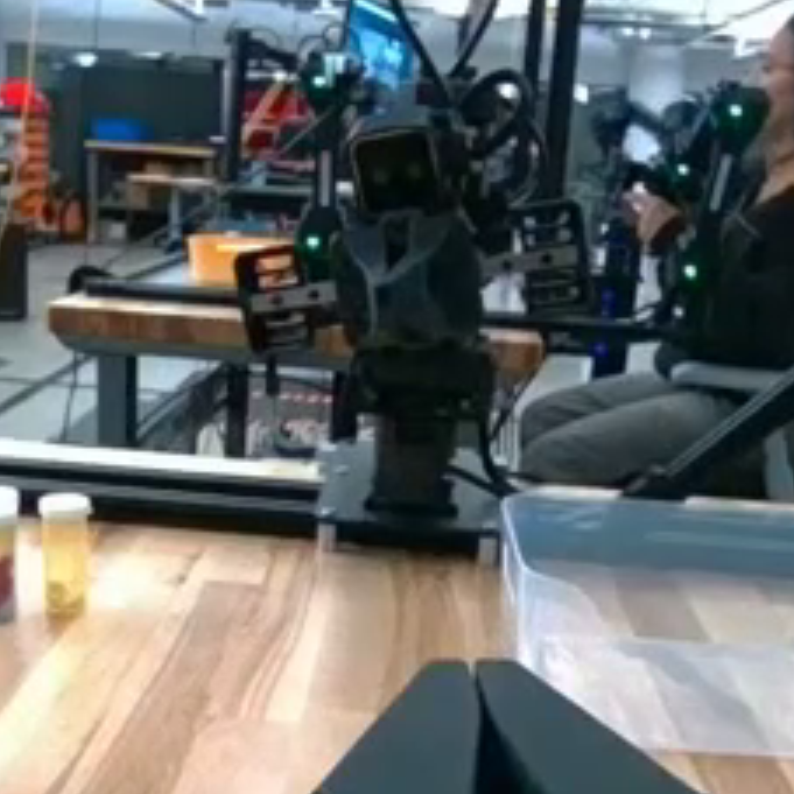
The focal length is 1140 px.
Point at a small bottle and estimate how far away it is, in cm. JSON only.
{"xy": [64, 508], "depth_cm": 61.2}
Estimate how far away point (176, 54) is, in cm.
471.8
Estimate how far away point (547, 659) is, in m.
0.511
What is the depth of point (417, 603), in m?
0.659
